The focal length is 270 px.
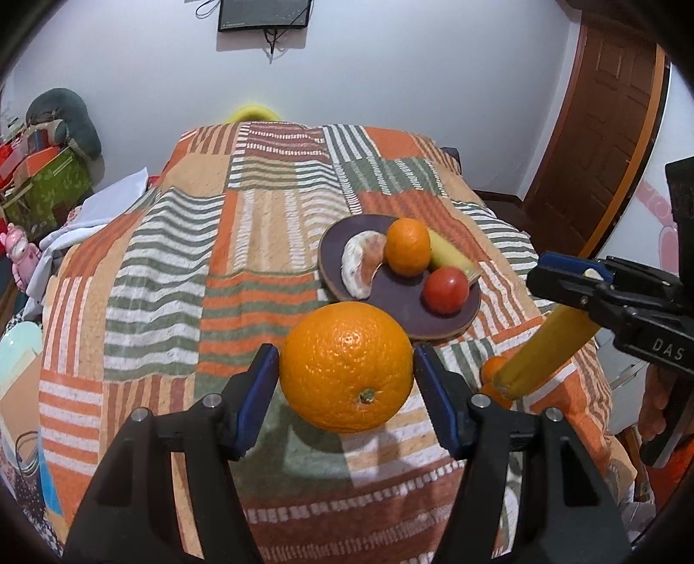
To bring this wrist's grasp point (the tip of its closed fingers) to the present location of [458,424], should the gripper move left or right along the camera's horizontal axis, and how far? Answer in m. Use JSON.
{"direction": "right", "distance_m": 0.033}

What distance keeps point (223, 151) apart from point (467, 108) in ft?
5.008

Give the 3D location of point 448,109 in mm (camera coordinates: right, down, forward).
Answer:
(593, -1011, 1269)

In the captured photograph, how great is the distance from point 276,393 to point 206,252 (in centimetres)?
18.2

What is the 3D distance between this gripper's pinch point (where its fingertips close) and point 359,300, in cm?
13.1

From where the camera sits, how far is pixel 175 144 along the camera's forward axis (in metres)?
1.015

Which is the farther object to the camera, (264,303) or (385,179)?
(385,179)

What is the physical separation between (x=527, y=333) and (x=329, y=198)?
340 mm

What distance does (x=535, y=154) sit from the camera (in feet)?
5.289

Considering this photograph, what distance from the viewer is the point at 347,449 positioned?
16.5 cm

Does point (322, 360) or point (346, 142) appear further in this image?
point (346, 142)

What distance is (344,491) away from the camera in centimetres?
13.7

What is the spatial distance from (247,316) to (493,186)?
7.113 feet

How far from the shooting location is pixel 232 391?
3.14 inches

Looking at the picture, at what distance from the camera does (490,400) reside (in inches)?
2.84

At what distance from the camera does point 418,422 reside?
0.186 metres

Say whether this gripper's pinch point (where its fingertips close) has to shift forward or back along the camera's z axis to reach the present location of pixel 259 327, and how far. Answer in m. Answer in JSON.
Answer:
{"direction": "forward", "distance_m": 0.094}

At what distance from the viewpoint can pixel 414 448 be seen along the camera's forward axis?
169mm

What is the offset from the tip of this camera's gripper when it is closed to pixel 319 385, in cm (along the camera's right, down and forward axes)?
(-1.1, 0.8, -2.9)

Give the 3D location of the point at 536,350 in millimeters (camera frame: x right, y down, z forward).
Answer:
(123, 46, 138)

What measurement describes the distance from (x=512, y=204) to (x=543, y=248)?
567 millimetres

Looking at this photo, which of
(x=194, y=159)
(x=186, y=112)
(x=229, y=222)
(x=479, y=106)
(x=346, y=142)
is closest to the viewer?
(x=229, y=222)

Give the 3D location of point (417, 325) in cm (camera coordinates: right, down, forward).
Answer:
(6.7, 4.4, 25.2)

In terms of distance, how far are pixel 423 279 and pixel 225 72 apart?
128.1 cm

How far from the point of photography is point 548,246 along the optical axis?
1.594 meters

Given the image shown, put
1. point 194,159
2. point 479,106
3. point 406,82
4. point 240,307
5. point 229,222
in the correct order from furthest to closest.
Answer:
point 479,106
point 406,82
point 194,159
point 229,222
point 240,307

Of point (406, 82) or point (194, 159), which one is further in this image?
point (406, 82)
